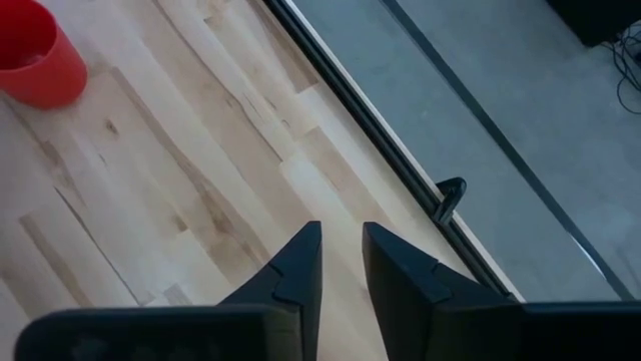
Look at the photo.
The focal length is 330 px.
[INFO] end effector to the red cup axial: 23.6 cm.
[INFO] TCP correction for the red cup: 27.9 cm to the left, 4.6 cm up.
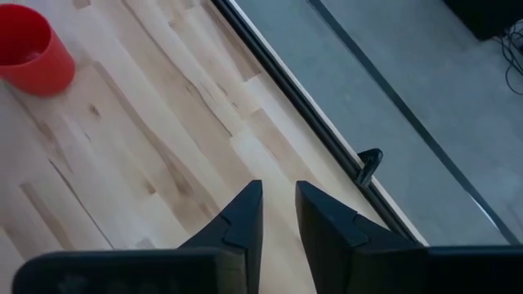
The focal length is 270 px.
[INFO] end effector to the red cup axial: 23.3 cm.
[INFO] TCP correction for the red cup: 27.7 cm to the left, 3.9 cm up.
